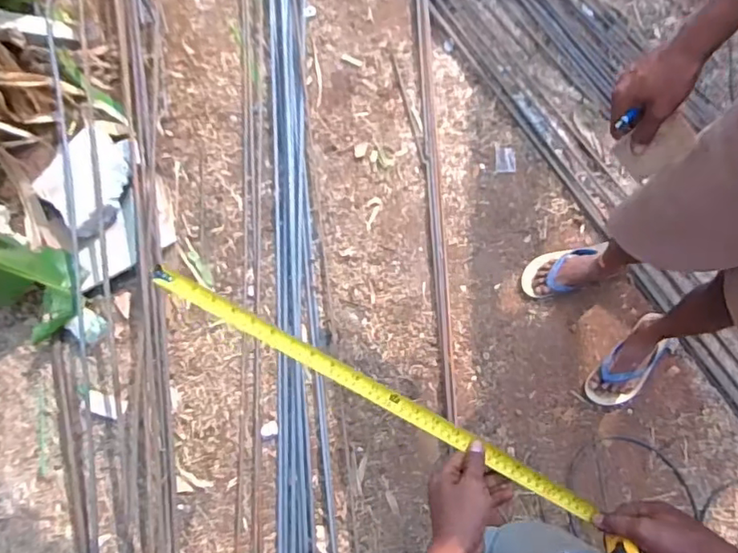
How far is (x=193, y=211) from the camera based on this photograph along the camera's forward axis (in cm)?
165.7

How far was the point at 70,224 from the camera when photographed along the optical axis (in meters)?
1.563

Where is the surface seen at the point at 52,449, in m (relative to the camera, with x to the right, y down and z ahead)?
(-0.817, 0.454, 1.523)

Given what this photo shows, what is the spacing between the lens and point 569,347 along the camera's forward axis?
4.795 feet

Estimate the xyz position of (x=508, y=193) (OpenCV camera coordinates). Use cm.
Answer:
(40.6, -23.9, 163.5)

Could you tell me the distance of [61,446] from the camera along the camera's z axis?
59.92 inches

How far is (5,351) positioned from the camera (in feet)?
5.261

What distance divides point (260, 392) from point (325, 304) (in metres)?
0.284

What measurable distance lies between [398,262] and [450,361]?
1.025ft

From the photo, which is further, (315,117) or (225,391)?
(315,117)

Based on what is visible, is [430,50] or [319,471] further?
[430,50]

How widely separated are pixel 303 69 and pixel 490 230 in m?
0.752

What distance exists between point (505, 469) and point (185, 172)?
1.376 m

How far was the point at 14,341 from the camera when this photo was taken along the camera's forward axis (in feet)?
5.328

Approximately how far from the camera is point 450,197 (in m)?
1.617

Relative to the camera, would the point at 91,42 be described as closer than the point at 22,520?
No

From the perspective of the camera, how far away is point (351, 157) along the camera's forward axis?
5.532 ft

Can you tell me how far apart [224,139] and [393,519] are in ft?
3.871

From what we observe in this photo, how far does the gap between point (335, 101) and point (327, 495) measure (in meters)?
1.129

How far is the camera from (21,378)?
158.4cm

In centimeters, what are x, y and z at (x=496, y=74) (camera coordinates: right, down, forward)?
(39.4, -61.4, 175.6)
